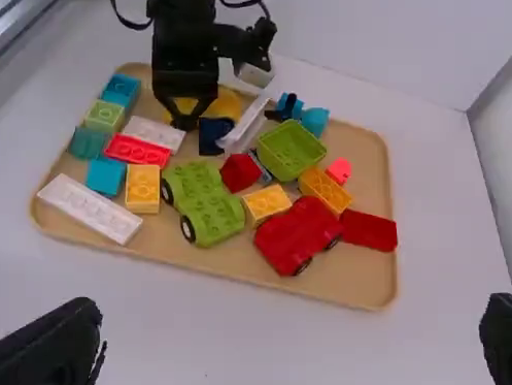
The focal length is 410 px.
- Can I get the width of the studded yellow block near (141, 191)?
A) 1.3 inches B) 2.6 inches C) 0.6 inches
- A
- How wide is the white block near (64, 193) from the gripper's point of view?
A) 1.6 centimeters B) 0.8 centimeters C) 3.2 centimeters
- C
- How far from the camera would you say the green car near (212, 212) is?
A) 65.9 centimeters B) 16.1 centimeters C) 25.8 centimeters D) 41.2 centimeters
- D
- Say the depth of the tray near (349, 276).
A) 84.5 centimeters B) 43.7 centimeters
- B
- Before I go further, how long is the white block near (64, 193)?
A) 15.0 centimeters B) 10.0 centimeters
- B
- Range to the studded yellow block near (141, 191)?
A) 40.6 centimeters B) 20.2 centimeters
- A
